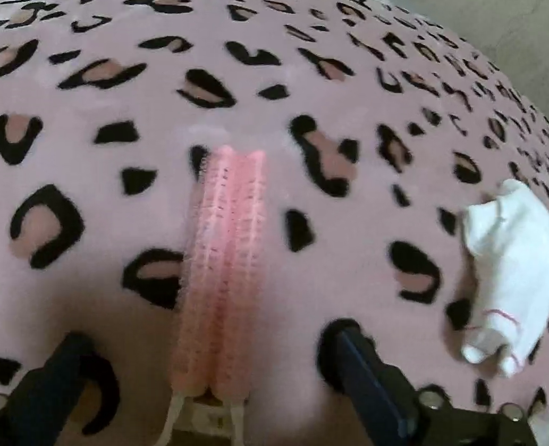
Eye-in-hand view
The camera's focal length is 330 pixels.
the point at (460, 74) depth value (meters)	0.306
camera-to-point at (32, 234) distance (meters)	0.095
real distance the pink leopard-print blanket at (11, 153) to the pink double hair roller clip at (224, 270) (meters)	0.103
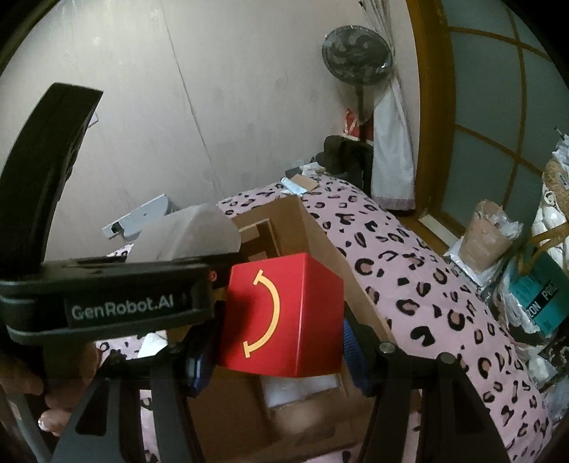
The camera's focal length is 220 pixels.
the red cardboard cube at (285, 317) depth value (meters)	0.083
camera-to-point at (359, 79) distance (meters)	0.795
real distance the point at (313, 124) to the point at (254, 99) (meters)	0.387
